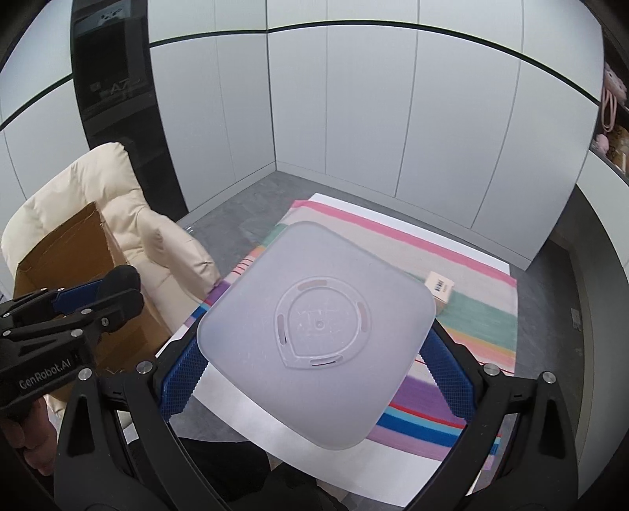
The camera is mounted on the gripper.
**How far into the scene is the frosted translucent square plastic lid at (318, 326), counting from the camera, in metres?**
0.091 m

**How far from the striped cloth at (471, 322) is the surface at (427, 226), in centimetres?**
99.3 cm

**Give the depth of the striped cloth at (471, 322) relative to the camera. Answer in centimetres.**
35.3 cm

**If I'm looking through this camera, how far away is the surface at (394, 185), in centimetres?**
125.1 cm

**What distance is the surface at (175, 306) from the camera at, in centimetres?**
43.6 cm

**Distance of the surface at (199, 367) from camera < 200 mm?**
yes

